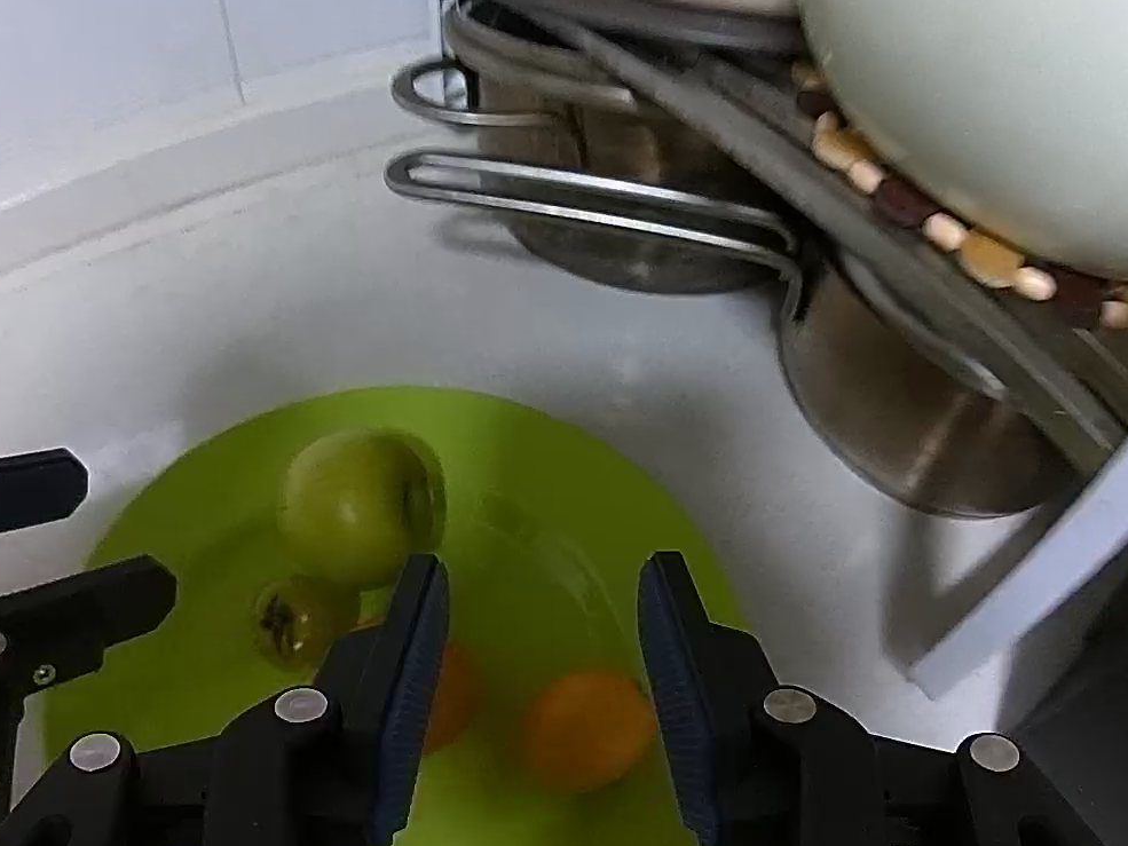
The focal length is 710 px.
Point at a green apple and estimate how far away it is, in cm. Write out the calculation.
Position in the image: (363, 496)
Opposite edges: (360, 429), (360, 588)
Size in pixels = 588 - 429 = 159 px
Physical size ~ 4.8 cm
Distance from the camera = focal length * physical size / size in pixels = 710 * 4.8 / 159 = 21.4 cm
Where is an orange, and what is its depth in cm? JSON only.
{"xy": [586, 728], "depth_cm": 16.6}
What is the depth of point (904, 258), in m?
0.149
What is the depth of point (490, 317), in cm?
32.0
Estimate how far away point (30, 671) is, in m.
0.095
